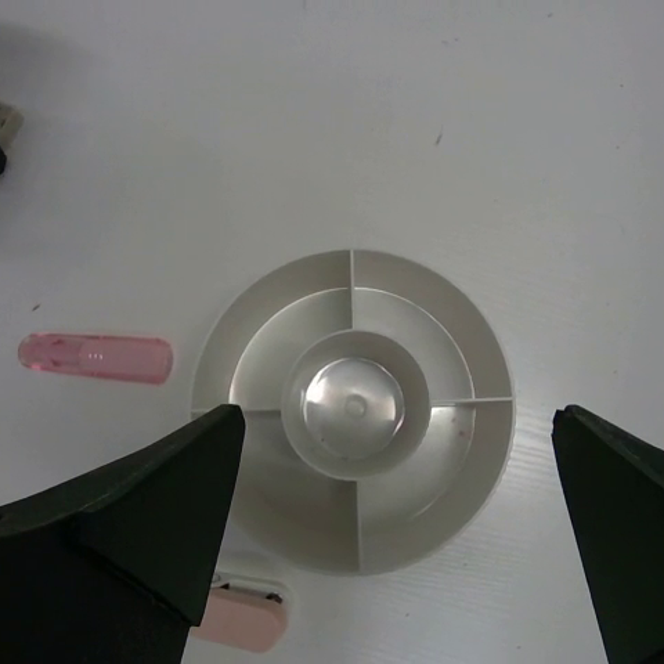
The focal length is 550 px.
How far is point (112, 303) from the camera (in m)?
0.33
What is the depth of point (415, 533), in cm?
24.3
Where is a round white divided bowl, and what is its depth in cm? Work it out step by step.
Position in the image: (364, 370)
Opposite edges: (300, 259), (414, 559)
Size in pixels = √((414 - 300)² + (559 - 259)²) = 321 px
Physical size ≈ 14.5 cm
Depth = focal length · physical size / size in pixels = 550 · 14.5 / 321 = 24.8 cm
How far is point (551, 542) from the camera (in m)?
0.34
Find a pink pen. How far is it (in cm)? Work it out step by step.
Position in the image: (100, 356)
Opposite edges: (18, 353), (171, 362)
Size in pixels = √((171 - 18)² + (362 - 353)²) = 153 px
Physical size ≈ 9.0 cm
Depth = focal length · physical size / size in pixels = 550 · 9.0 / 153 = 32.4 cm
